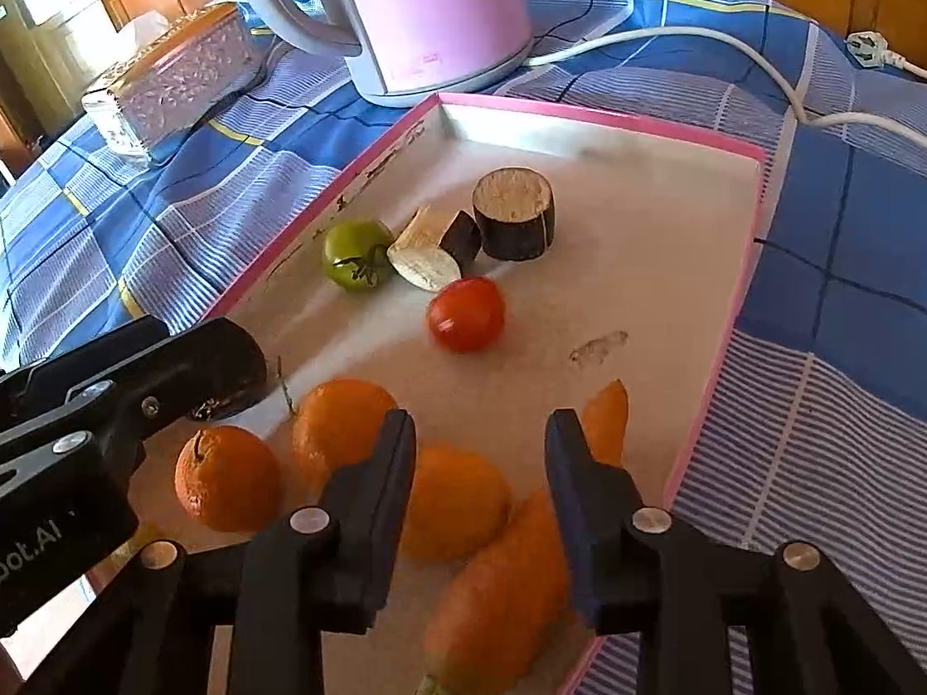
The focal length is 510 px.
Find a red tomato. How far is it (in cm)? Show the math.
Location: (465, 315)
Opposite edges: (426, 315), (507, 315)
Apparent size = 507 - 426 = 81 px
Physical size ≈ 2.9 cm
Distance = focal length · physical size / apparent size = 510 · 2.9 / 81 = 18.3 cm
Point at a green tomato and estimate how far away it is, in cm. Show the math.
Location: (353, 251)
Opposite edges: (357, 219), (357, 291)
Apparent size = 291 - 219 = 72 px
Physical size ≈ 3.1 cm
Distance = focal length · physical size / apparent size = 510 · 3.1 / 72 = 22.0 cm
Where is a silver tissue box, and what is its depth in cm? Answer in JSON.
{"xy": [175, 81], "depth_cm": 38.5}
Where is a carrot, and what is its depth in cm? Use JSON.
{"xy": [502, 595], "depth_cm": 11.1}
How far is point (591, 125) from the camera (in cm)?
24.3
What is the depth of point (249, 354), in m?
0.19
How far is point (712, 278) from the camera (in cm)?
19.2
